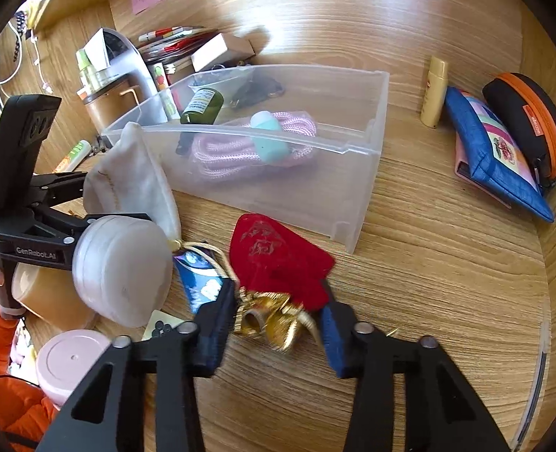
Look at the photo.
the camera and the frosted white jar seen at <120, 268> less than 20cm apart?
Yes
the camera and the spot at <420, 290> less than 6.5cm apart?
No
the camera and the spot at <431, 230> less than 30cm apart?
Yes
